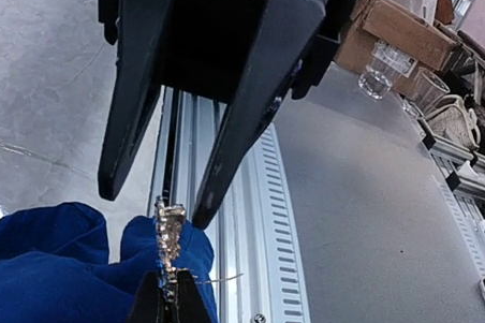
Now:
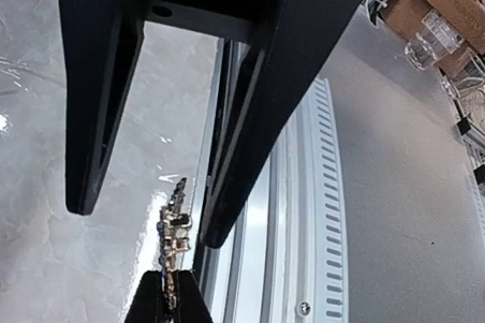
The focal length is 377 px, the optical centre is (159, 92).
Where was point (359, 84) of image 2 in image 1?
[308, 122]
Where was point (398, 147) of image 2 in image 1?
[354, 171]
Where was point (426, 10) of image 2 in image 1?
[373, 42]
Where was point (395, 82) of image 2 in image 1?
[348, 114]
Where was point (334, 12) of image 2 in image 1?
moved
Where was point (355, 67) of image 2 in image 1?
[303, 108]
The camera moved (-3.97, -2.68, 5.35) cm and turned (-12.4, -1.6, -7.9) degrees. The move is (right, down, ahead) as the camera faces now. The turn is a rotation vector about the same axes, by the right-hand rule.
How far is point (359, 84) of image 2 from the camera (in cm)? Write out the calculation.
Match in image 1: (308, 122)
Lens distortion: too large to triangulate
Depth by eye ≈ 46.0 cm
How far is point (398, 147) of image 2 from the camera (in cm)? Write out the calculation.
Match in image 1: (354, 171)
Lens distortion: too large to triangulate
Depth by eye ≈ 41.1 cm
